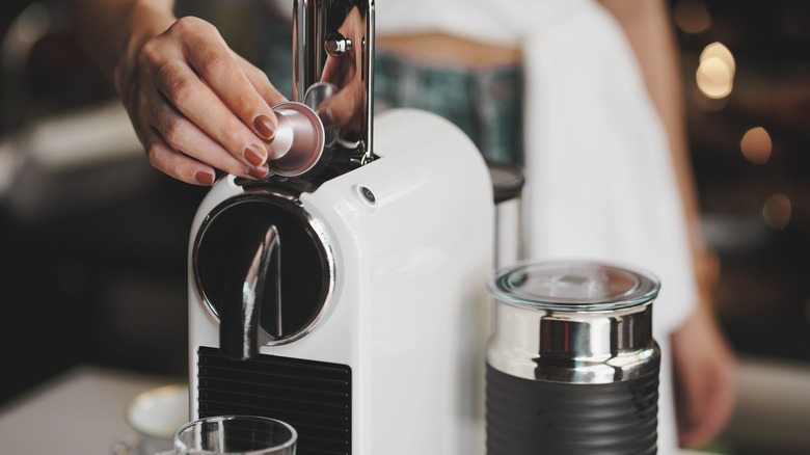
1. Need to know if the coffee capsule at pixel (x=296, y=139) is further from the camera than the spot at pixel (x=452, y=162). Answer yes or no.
no
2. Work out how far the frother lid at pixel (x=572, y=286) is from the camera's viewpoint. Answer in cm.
Maybe 75.6 cm.
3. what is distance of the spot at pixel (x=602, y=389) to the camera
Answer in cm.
Close to 70.4 cm.
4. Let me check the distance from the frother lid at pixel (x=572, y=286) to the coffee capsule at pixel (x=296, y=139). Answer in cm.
roughly 18.3 cm
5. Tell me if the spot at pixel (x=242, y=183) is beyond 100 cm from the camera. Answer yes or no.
no
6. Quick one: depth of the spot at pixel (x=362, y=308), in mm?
677 mm.
